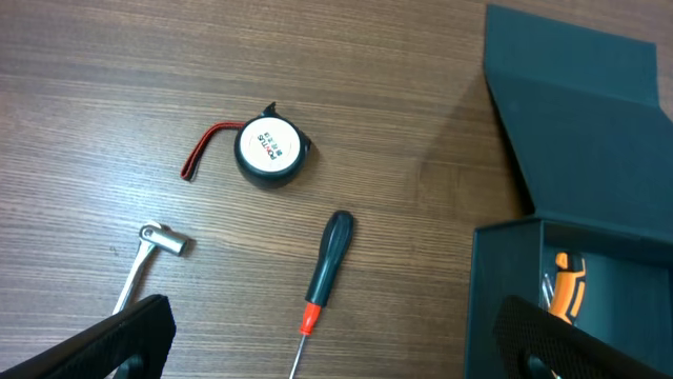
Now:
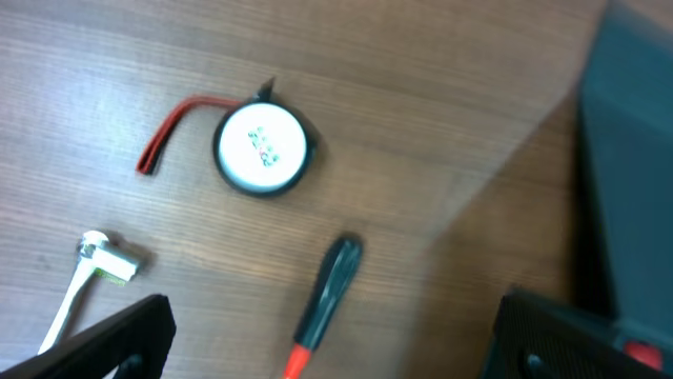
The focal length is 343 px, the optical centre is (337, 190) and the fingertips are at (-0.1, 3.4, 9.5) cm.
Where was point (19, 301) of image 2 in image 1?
[95, 281]
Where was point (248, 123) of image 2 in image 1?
[258, 131]
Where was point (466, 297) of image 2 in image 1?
[448, 262]
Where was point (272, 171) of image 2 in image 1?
[278, 161]
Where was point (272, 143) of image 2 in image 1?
[276, 143]
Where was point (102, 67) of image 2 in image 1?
[155, 111]
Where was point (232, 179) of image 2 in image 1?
[249, 169]
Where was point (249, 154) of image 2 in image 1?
[260, 151]
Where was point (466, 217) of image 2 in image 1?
[434, 196]
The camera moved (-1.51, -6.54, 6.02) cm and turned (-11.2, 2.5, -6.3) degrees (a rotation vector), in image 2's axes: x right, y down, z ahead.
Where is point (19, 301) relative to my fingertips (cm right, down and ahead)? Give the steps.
Match in image 1: (95, 281)
Lens distortion: small
Corrected for the turn = (95, 281) rotated by (11.2, -2.5, 6.3) degrees = (73, 186)
Disparity in y = 186 − 301 = -115 px
Pixels from centre = 186 − 190 = -4 px
Depth = (focal length × move down − pixels from centre × move ahead) / disparity = (343 × (-6.54) − (-4) × 6.02) / (-115) = (-2243.22 − (-24.08)) / (-115) = -2219.14 / (-115) = 19.3 cm
Right of the camera ≈ -18.1 cm
Down from the camera ≈ 6.3 cm
From the fingertips = (right, down, depth) − fingertips = (-18.1, 6.3, 19.3) − (-0.1, 3.4, 9.5) = (-18.0, 2.9, 9.8) cm
Between the fingers? no
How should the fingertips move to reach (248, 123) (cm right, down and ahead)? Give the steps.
Match in image 1: (258, 131)
Lens distortion: small
Corrected for the turn = (258, 131) rotated by (11.2, -2.5, 6.3) degrees = (248, 48)
Disparity in y = 48 − 123 = -75 px
Pixels from centre = 48 − 190 = -142 px
Depth = (focal length × move down − pixels from centre × move ahead) / disparity = (343 × (-6.54) − (-142) × 6.02) / (-75) = (-2243.22 − (-854.84)) / (-75) = -1388.38 / (-75) = 18.5 cm
Right of the camera = (x − centre x) × depth / focal length = (248 − 337) × 18.5 / 343 = -4.8 cm
Down from the camera = (y − centre y) × depth / focal length = (123 − 190) × 18.5 / 343 = -3.6 cm
From the fingertips = (right, down, depth) − fingertips = (-4.8, -3.6, 18.5) − (-0.1, 3.4, 9.5) = (-4.7, -7.0, 9.0) cm
Between the fingers? no
